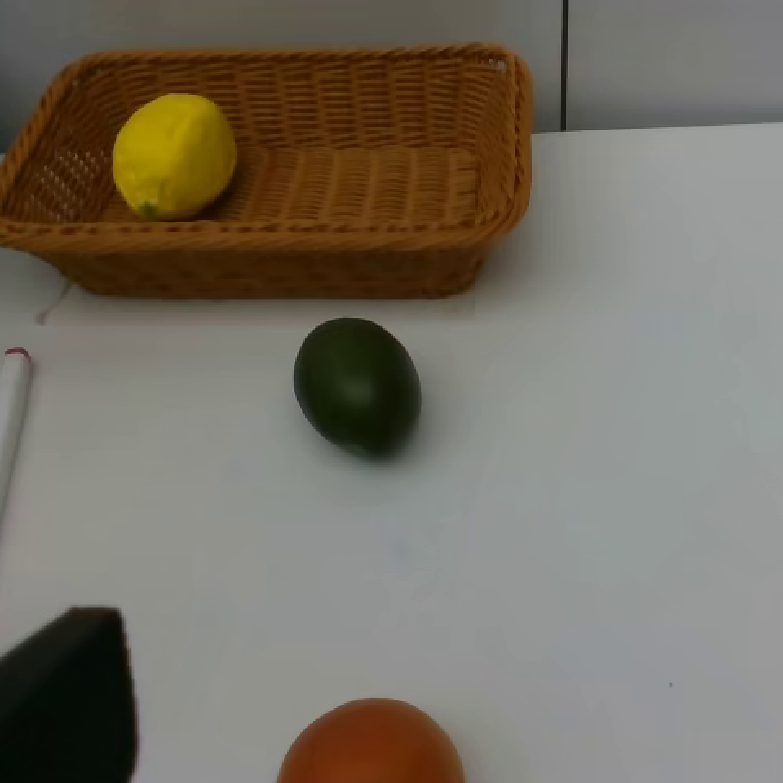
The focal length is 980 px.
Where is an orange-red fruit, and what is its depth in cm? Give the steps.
Location: (372, 749)
Edges: (294, 740), (451, 740)
Span in pixels = 451 - 294 = 157 px
Actual span ≈ 5.6 cm
Depth = focal length * actual span / span in pixels = 980 * 5.6 / 157 = 35.0 cm
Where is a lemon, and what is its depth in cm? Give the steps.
Location: (173, 155)
Edges: (140, 108), (207, 205)
Span in pixels = sqrt((207 - 140)^2 + (205 - 108)^2) = 118 px
Actual span ≈ 7.0 cm
Depth = focal length * actual span / span in pixels = 980 * 7.0 / 118 = 58.1 cm
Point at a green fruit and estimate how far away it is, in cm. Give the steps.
Location: (358, 384)
Edges: (303, 343), (413, 429)
Span in pixels = sqrt((413 - 303)^2 + (429 - 343)^2) = 140 px
Actual span ≈ 6.9 cm
Depth = focal length * actual span / span in pixels = 980 * 6.9 / 140 = 48.3 cm
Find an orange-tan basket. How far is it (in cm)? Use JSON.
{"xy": [281, 263], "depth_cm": 54.9}
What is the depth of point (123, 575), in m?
0.458
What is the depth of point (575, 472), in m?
0.484
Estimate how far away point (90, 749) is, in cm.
10.8
